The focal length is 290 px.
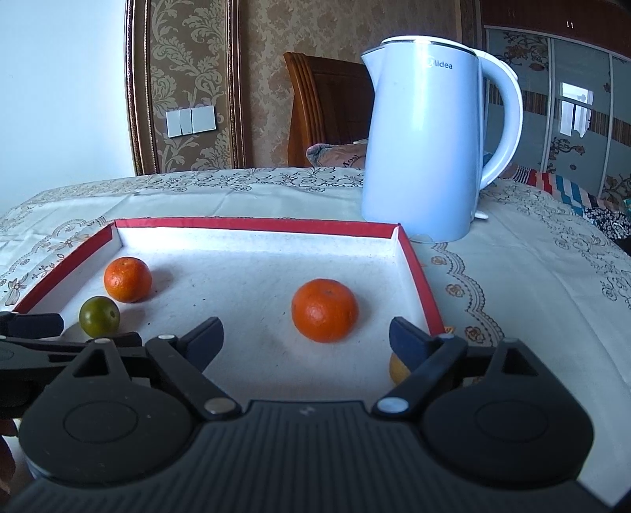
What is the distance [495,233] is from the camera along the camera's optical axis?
33.7 centimetres

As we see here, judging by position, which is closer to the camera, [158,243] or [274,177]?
[158,243]

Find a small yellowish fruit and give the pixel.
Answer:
(396, 369)

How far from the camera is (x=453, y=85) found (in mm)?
245

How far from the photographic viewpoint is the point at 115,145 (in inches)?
29.32

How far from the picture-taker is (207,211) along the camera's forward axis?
1.270 ft

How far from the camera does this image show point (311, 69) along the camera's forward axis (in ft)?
3.448

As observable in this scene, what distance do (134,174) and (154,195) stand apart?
1.605ft

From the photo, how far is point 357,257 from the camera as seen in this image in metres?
0.276

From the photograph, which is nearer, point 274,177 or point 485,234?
point 485,234

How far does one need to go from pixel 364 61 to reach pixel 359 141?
1017 millimetres

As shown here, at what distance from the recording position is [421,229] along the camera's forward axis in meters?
0.320

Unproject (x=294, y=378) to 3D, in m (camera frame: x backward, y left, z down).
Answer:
(-0.165, 0.012, 0.073)

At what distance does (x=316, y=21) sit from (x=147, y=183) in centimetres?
110.1

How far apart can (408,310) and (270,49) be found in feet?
3.859

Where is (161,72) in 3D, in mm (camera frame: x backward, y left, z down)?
(-706, 486, -586)

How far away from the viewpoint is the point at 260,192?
0.446 metres

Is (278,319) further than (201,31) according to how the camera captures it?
No
